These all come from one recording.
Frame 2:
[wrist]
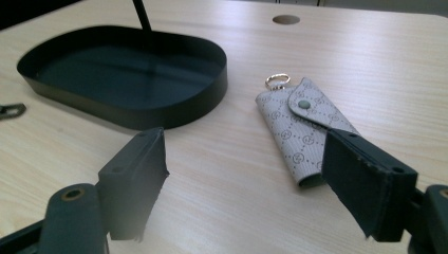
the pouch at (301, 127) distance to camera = 19.1 centimetres
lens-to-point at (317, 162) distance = 16.9 centimetres
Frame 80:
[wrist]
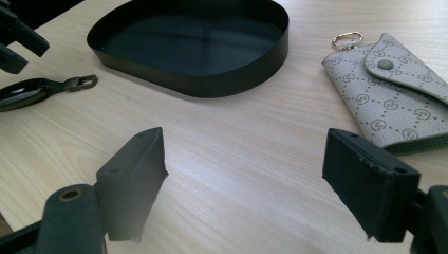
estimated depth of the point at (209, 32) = 31.0 centimetres
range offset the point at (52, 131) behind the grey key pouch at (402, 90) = 9.0 centimetres
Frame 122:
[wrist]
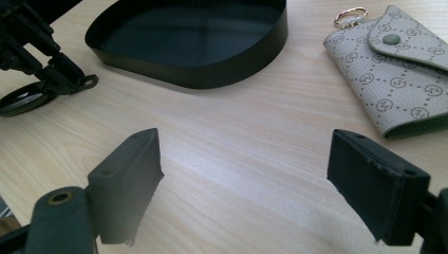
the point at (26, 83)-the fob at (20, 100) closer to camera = the fob at (20, 100)
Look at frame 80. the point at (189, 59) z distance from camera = 28.1 centimetres
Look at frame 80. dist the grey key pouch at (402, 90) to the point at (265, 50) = 13.9 centimetres
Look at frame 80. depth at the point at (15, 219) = 18.8 centimetres
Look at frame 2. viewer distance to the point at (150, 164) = 8.3 centimetres
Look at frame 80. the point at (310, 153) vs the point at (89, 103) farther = the point at (89, 103)
